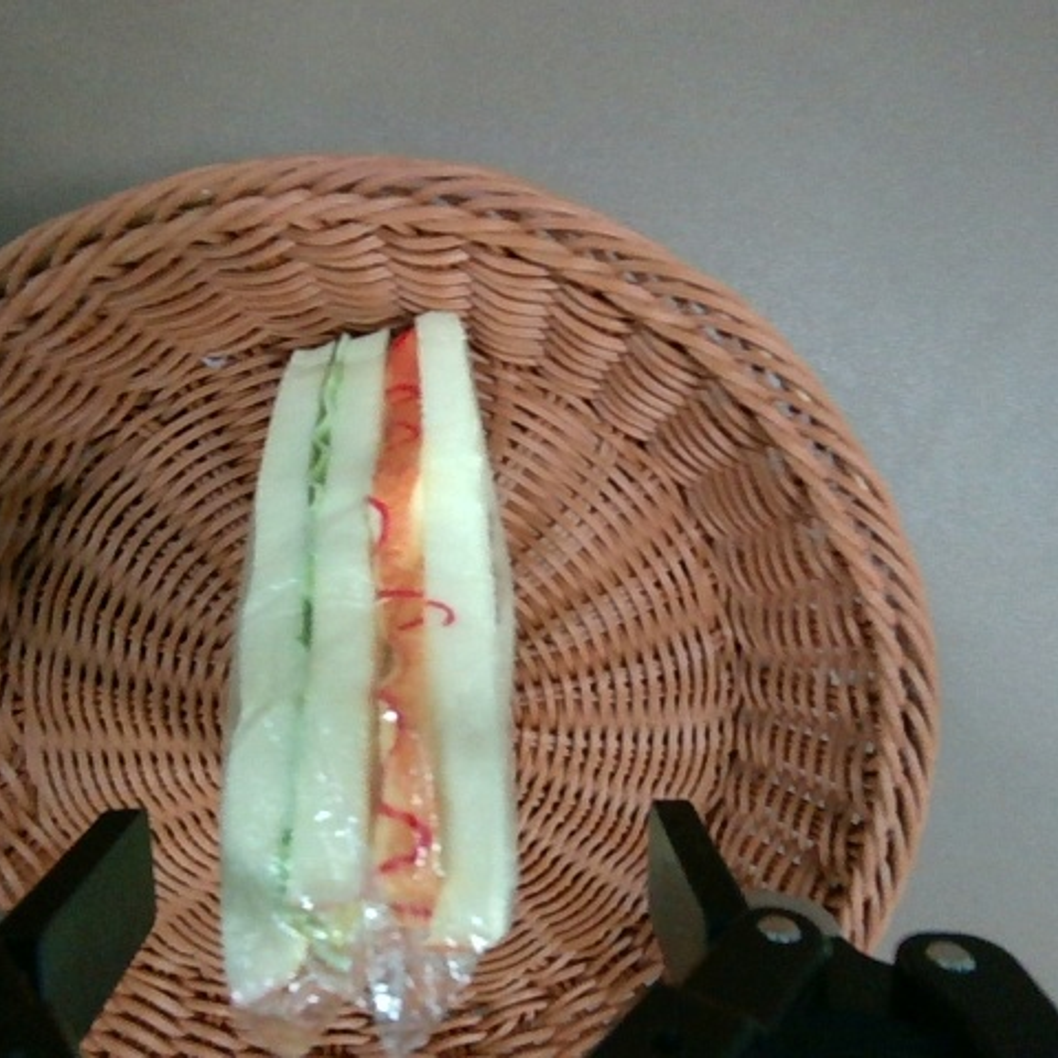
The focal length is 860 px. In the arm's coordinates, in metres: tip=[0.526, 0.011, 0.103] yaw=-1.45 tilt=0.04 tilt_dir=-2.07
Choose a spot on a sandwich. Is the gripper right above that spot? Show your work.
Sandwich: at (373, 664)
Going straight down, the gripper lands at: (454, 814)
Error right in the picture: about -0.014 m
Error up in the picture: about 0.030 m
Picture right, in the arm's axes = (cos(yaw), sin(yaw)) = (cos(-1.45), sin(-1.45)) = (0.121, -0.993)
Picture up, in the arm's axes = (-sin(yaw), cos(yaw)) = (0.993, 0.121)
Move = error right * picture right + error up * picture up = -0.014 * (0.121, -0.993) + 0.030 * (0.993, 0.121) = (0.028, 0.018) m
Goal = tip + move = (0.526, 0.011) + (0.028, 0.018) = (0.554, 0.029) m
Length of the move = sqrt(0.028^2 + 0.018^2) = 0.033 m
Lined up (within 0.02 m)? 0.033 >= 0.02, so no
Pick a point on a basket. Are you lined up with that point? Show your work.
Basket: at (732, 549)
Going straight down, the gripper lands at: (454, 814)
Error right in the picture: about 0.077 m
Error up in the picture: about 0.033 m
Picture right, in the arm's axes = (cos(yaw), sin(yaw)) = (cos(-1.45), sin(-1.45)) = (0.121, -0.993)
Picture up, in the arm's axes = (-sin(yaw), cos(yaw)) = (0.993, 0.121)
Move = error right * picture right + error up * picture up = 0.077 * (0.121, -0.993) + 0.033 * (0.993, 0.121) = (0.042, -0.072) m
Goal = tip + move = (0.526, 0.011) + (0.042, -0.072) = (0.568, -0.061) m
Length of the move = sqrt(0.042^2 + (-0.072)^2) = 0.083 m
Lined up (within 0.02 m)? 0.083 >= 0.02, so no
